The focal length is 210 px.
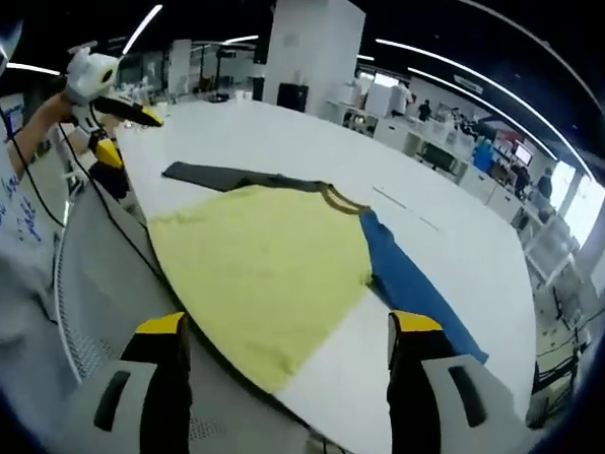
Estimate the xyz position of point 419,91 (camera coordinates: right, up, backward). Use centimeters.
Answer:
(364.6, 405.1, -486.0)

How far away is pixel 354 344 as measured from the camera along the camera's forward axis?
0.262m

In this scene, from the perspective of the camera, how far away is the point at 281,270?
33.8cm

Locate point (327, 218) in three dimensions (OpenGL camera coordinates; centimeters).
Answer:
(5.4, 1.8, -46.5)

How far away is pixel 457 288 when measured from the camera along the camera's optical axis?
0.369 metres

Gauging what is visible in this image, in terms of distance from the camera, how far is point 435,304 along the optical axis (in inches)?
12.94

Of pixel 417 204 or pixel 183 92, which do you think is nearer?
pixel 417 204

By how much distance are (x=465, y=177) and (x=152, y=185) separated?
101.33 inches

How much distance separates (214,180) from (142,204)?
19.6 cm

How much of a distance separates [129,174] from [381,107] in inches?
100.77

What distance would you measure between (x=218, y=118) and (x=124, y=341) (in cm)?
113.3

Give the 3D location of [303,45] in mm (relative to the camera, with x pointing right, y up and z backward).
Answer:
(56, 2570, -2237)

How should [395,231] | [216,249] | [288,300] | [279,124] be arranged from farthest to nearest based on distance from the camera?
[279,124] → [395,231] → [216,249] → [288,300]

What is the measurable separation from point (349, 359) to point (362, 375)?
0.031m

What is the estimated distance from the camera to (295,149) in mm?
762

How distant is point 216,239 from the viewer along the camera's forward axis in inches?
14.24

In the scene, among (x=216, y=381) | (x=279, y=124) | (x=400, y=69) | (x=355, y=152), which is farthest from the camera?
(x=400, y=69)

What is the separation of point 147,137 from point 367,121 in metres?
4.265

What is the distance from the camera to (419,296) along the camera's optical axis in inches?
13.40

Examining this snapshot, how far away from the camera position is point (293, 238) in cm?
40.1

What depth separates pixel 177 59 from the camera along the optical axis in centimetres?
363.0

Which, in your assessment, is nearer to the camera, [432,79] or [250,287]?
[250,287]

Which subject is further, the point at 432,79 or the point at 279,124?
the point at 432,79
